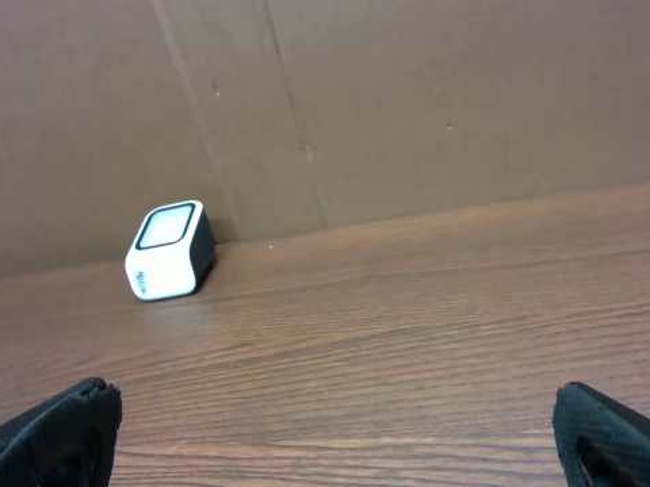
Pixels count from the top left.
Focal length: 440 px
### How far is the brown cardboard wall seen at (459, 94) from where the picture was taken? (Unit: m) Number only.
0.538

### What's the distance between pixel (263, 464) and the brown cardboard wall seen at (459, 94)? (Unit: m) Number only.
0.463

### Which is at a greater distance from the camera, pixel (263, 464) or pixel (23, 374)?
pixel (23, 374)

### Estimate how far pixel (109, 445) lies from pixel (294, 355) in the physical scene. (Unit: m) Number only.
0.323

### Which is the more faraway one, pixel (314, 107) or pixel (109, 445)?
pixel (314, 107)

